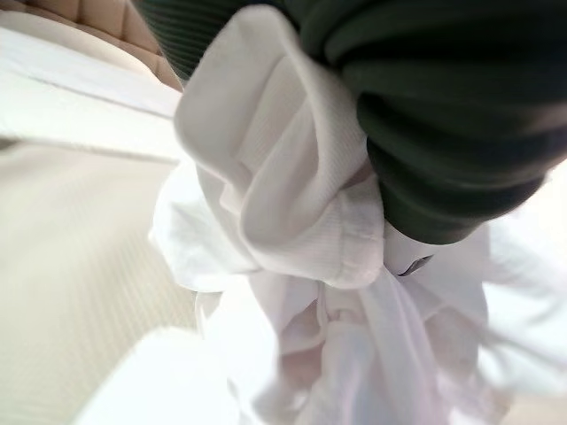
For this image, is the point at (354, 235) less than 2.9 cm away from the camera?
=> no
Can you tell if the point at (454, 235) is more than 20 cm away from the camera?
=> no
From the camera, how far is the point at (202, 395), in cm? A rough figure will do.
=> Measured from the camera, the point at (202, 395) is 11 cm away.
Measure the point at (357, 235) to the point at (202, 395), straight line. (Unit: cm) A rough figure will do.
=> In the real scene, the point at (357, 235) and the point at (202, 395) are separated by 9 cm, point to point.
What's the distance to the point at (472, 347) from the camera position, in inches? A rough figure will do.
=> The camera sees the point at (472, 347) at a depth of 4 in.
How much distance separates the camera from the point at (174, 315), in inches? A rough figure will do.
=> The point at (174, 315) has a depth from the camera of 6 in.
